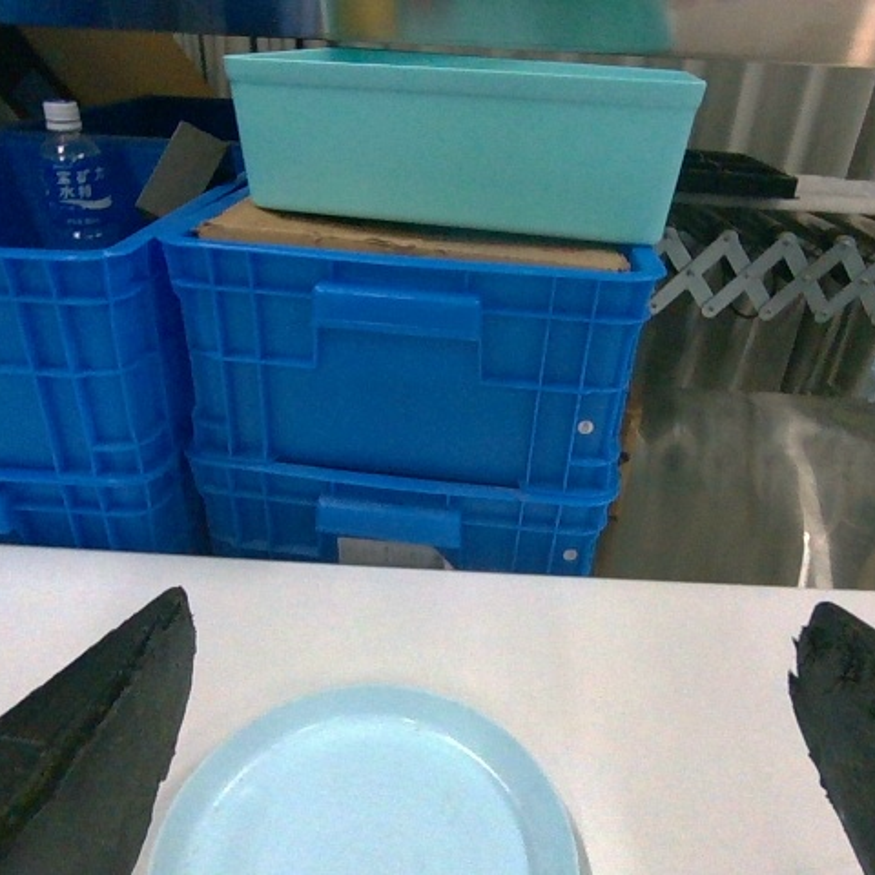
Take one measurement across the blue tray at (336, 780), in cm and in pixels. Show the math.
Physical size: about 17.6 cm
Endpoints: (186, 780), (547, 780)
Apparent size = 547 - 186 = 361 px
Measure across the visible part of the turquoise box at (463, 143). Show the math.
Physical size: about 29.9 cm
Endpoints: (240, 128), (682, 159)
Apparent size = sqrt((682 - 240)^2 + (159 - 128)^2) = 443 px
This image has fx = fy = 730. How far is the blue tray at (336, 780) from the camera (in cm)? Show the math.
Distance = focal length * physical size / apparent size = 730 * 17.6 / 361 = 35.6 cm
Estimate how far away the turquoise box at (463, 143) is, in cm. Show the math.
Distance = focal length * physical size / apparent size = 730 * 29.9 / 443 = 49.3 cm
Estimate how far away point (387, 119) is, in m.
0.483
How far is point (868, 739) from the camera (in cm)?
8.6
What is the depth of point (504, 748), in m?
0.374
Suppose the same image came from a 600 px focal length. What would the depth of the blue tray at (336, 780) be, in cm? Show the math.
Distance = focal length * physical size / apparent size = 600 * 17.6 / 361 = 29.3 cm
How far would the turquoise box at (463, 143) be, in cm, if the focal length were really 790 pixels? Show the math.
Distance = focal length * physical size / apparent size = 790 * 29.9 / 443 = 53.3 cm
